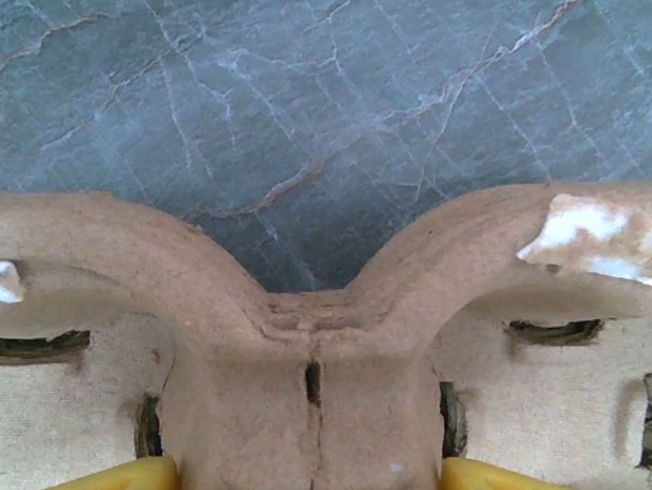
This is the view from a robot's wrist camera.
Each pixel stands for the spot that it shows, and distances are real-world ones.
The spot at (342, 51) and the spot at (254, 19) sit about 2.2 centimeters from each other.
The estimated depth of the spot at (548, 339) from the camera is 11.7 centimeters.
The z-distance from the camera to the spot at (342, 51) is 13.3 centimeters.
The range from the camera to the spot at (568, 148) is 14.1 centimeters.
